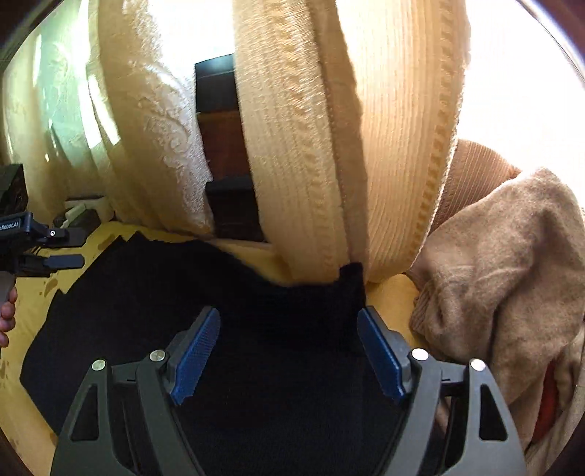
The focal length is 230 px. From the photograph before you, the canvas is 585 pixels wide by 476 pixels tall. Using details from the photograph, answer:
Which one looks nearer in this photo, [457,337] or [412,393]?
[412,393]

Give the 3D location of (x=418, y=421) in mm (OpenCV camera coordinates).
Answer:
(35, 47, 39)

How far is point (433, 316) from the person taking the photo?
14.9 cm

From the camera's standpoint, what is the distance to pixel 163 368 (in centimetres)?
6.3

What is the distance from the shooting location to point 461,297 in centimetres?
12.7

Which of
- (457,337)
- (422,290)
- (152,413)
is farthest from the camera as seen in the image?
(422,290)

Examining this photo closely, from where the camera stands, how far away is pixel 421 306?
168mm

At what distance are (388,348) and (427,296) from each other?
0.415 feet

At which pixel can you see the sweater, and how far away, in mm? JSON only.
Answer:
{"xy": [182, 293], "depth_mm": 187}

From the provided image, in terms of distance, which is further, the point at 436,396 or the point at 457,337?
the point at 457,337

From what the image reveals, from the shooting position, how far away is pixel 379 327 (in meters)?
0.09

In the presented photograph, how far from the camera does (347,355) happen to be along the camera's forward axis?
147mm

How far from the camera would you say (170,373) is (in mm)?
62

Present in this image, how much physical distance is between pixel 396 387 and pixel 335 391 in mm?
82

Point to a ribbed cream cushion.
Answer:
[365,147]

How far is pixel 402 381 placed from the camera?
59mm

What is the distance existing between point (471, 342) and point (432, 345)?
0.04 metres

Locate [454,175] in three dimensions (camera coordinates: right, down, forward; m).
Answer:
(0.174, -0.078, 0.181)

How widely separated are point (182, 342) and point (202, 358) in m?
0.01
